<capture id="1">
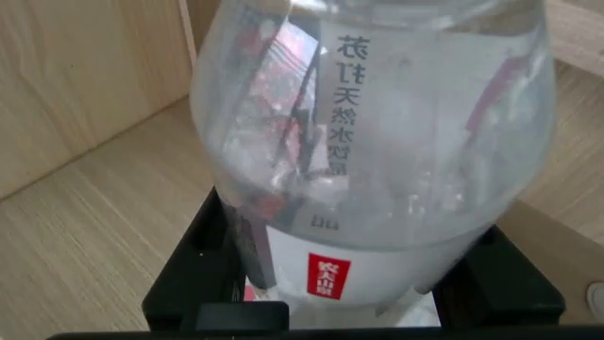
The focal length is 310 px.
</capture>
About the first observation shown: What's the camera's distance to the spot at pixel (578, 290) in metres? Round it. About 0.28 meters.
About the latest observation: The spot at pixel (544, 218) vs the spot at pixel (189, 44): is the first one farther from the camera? No.
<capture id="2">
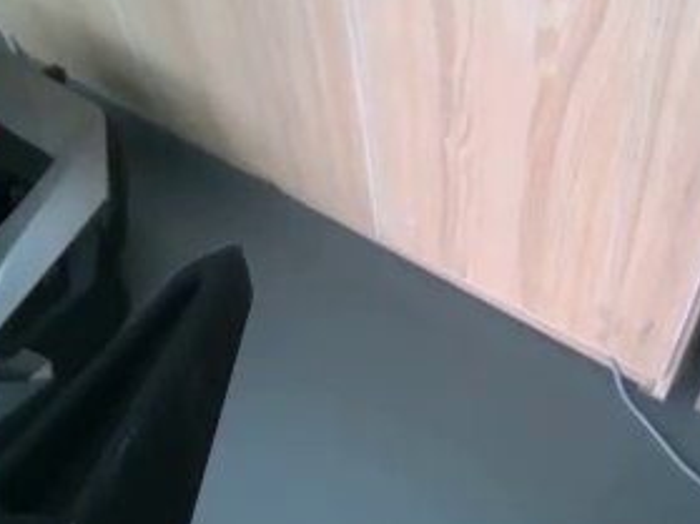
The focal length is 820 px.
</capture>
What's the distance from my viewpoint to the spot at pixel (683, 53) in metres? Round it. About 0.61 meters.
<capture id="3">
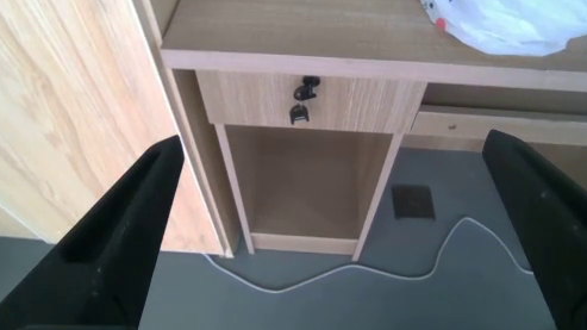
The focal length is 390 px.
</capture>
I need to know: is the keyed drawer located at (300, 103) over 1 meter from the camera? No.
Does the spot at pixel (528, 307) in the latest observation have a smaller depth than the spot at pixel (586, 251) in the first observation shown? No.
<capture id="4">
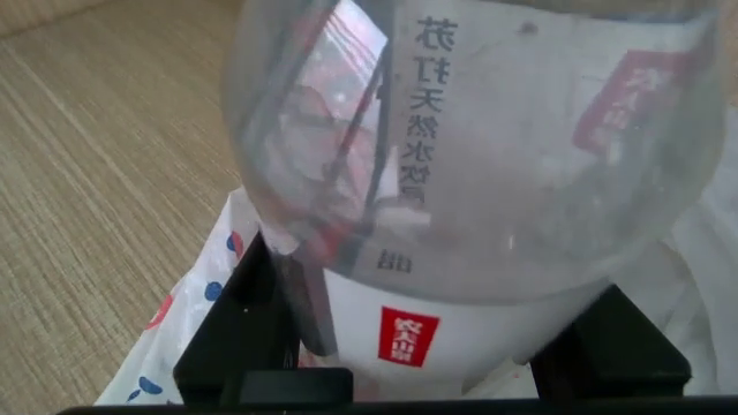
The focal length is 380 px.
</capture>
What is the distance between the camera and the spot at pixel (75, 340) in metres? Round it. About 0.18 meters.
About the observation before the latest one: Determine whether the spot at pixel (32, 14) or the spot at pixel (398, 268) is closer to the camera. The spot at pixel (32, 14).
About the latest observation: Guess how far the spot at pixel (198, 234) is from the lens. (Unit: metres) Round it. About 0.21 meters.
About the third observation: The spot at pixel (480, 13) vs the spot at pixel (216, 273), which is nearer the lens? The spot at pixel (480, 13).
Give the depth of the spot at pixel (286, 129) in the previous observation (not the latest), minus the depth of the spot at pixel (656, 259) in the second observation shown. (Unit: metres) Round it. 0.30 meters.
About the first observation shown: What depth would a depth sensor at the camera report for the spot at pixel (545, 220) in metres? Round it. About 0.32 meters.
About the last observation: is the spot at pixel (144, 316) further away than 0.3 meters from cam No.
